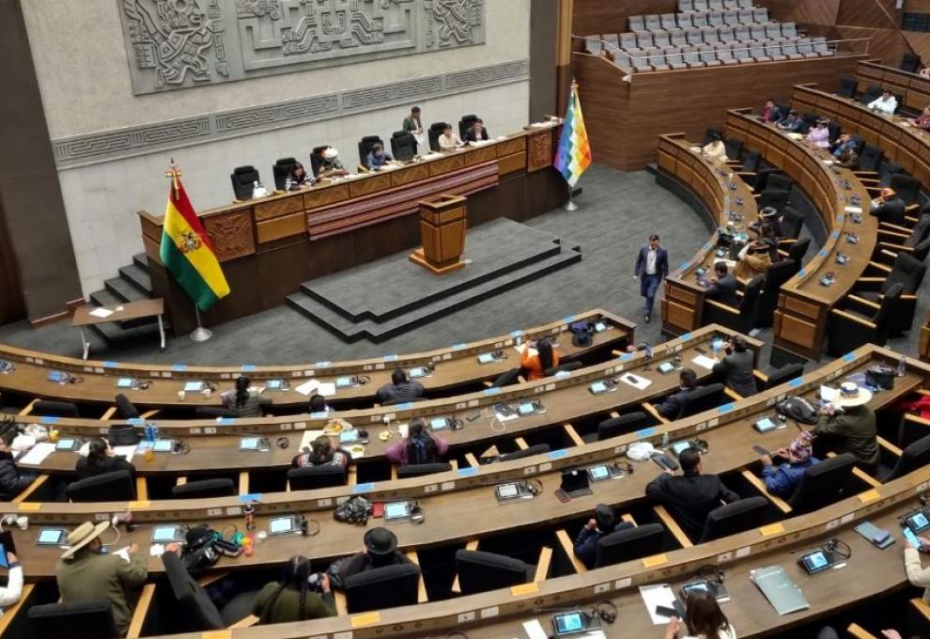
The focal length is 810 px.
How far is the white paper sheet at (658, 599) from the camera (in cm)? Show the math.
Edge pixels: (657, 584), (657, 625)
Actual size ≈ 20.9 cm
Size in the image = 625 − 584 = 41 px
Distance from the camera = focal length × actual size / size in the image = 810 × 20.9 / 41 = 412.9 cm
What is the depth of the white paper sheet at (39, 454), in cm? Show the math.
Edge pixels: (25, 465), (51, 442)
Actual size ≈ 25.1 cm
Size in the image = √((51 − 25)² + (465 − 442)²) = 35 px
Distance from the camera = focal length × actual size / size in the image = 810 × 25.1 / 35 = 580.9 cm
